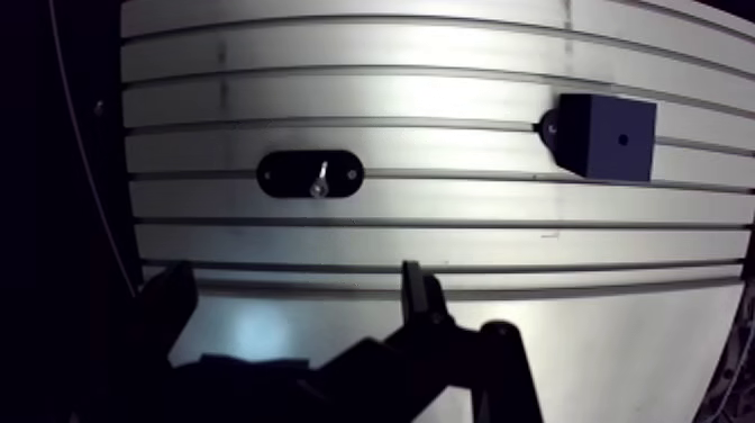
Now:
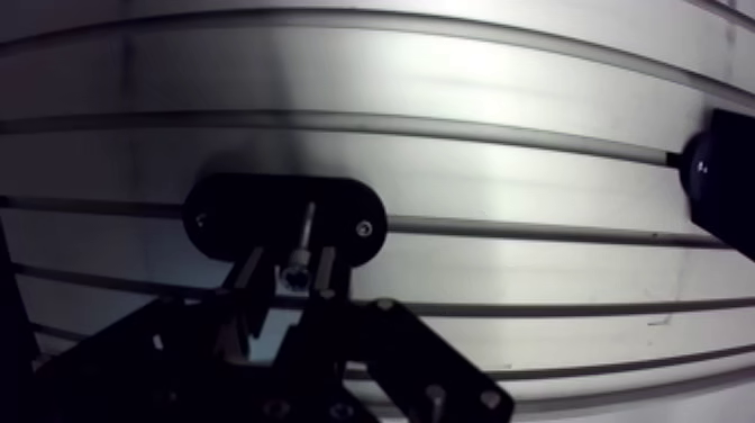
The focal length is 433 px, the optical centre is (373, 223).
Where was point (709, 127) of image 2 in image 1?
[558, 105]
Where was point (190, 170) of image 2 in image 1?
[260, 150]
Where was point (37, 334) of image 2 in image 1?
[144, 267]
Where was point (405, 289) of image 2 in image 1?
[379, 211]
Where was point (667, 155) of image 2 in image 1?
[532, 125]
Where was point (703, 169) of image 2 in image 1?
[553, 130]
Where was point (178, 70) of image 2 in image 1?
[253, 97]
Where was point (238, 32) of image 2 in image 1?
[285, 77]
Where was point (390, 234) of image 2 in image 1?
[366, 179]
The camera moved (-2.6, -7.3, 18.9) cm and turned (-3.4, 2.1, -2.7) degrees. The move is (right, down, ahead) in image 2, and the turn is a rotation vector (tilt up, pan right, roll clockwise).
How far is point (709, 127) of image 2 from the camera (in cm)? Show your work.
Match in image 1: (558, 105)
Lens distortion: too large to triangulate
Depth by eye ≈ 19.9 cm
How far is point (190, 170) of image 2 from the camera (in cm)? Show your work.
Match in image 1: (260, 150)
Lens distortion: too large to triangulate
Depth by eye ≈ 20.8 cm
